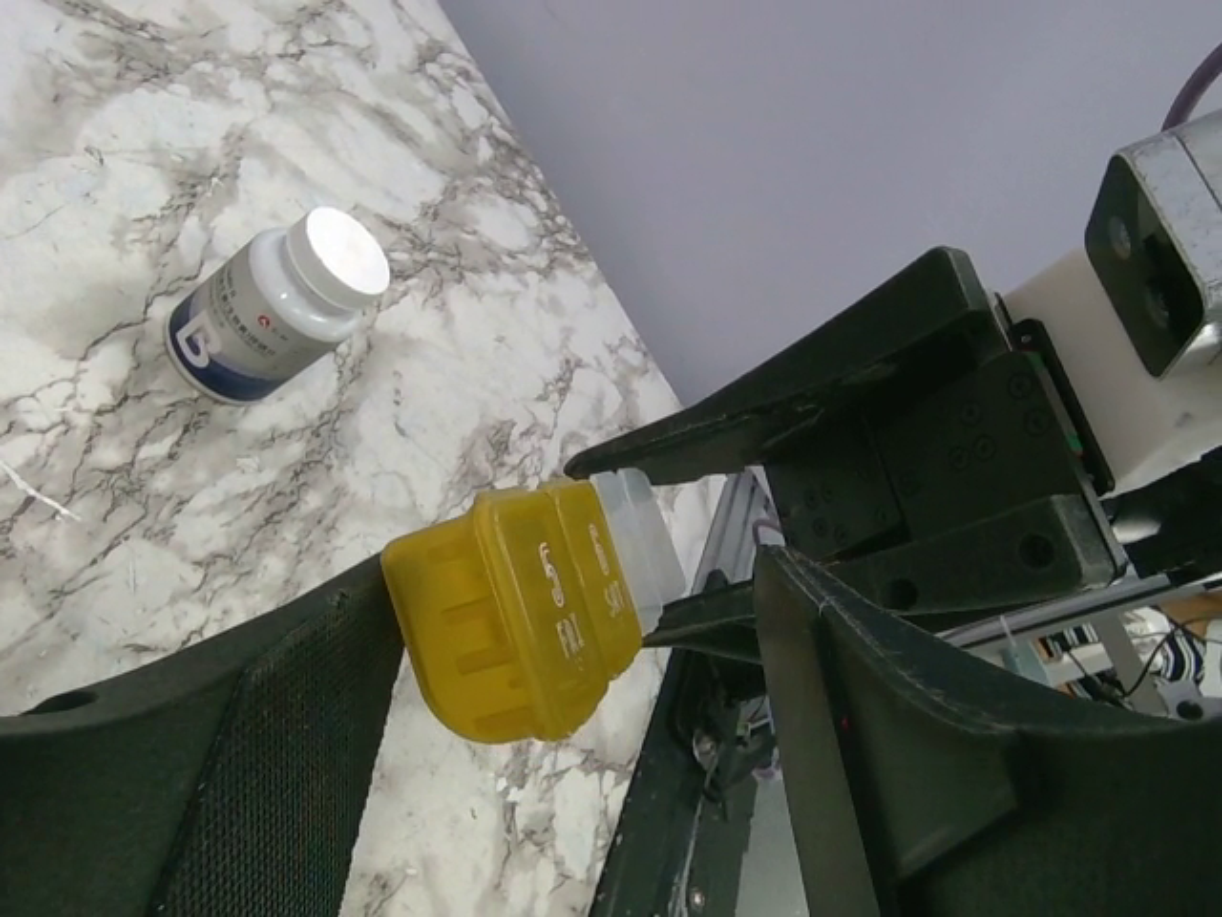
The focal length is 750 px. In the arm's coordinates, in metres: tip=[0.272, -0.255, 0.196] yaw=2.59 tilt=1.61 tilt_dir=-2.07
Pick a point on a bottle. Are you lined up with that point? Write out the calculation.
Bottle: at (287, 300)
Where the gripper would land if lowered straight down: (581, 561)
Offset right in the picture: about -0.039 m
Offset up in the picture: about 0.147 m
Picture right, in the arm's axes = (cos(yaw), sin(yaw)) = (cos(2.59), sin(2.59)) = (-0.852, 0.524)
Picture up, in the arm's axes = (-sin(yaw), cos(yaw)) = (-0.524, -0.852)
Move = offset right * picture right + offset up * picture up = -0.039 * (-0.852, 0.524) + 0.147 * (-0.524, -0.852) = (-0.044, -0.146) m
Target = tip + move = (0.272, -0.255) + (-0.044, -0.146) = (0.228, -0.401) m
Length of the move = sqrt((-0.044)^2 + (-0.146)^2) = 0.152 m
Lined up (within 0.02 m)? 0.152 >= 0.02, so no
